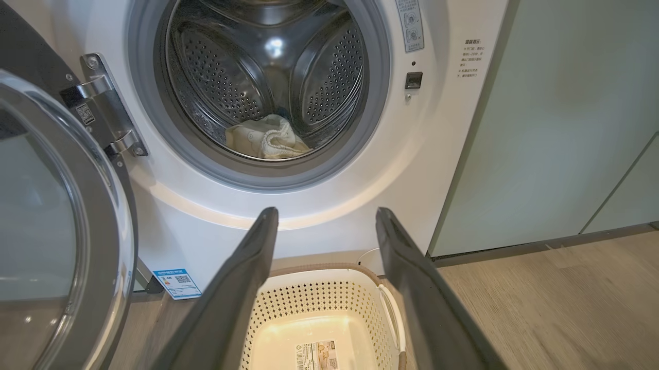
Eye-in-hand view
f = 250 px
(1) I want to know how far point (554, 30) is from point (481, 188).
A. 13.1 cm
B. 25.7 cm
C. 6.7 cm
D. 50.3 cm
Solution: B
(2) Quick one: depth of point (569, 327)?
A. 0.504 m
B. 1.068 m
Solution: A
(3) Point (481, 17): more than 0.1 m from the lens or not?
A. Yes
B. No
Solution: A
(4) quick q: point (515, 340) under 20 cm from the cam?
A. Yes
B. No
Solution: B
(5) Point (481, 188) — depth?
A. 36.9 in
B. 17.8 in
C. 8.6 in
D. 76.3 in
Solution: B
